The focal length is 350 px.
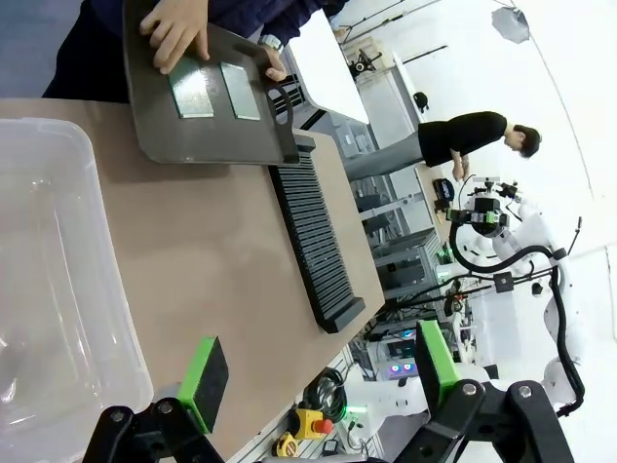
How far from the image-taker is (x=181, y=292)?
1.675ft

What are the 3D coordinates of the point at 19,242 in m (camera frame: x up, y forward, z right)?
(-0.011, 0.314, -0.338)

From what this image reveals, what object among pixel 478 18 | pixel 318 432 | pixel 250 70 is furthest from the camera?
pixel 478 18

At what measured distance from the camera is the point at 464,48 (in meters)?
3.63

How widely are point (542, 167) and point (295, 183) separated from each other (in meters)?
3.90

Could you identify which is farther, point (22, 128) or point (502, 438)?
point (22, 128)

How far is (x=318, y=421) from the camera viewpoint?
2.579 ft

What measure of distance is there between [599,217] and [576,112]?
1288 mm

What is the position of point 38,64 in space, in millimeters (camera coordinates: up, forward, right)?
(773, 1146, -1240)

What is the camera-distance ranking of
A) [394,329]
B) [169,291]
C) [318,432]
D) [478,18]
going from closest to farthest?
1. [169,291]
2. [318,432]
3. [394,329]
4. [478,18]

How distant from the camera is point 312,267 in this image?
2.627 feet

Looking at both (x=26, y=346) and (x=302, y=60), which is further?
(x=302, y=60)

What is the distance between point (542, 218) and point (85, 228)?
3.186ft

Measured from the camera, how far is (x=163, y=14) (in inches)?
16.27

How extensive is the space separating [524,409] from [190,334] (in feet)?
1.63

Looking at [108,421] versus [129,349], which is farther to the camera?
[129,349]

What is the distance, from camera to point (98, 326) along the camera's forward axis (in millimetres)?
356

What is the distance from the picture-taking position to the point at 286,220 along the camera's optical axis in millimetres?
796

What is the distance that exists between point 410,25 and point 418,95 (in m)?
1.36

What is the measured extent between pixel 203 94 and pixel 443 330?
2.53 metres

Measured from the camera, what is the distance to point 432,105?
3980 millimetres

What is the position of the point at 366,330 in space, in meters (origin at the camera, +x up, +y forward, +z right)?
(-0.888, 3.043, 0.514)

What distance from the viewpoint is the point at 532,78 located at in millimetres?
3316
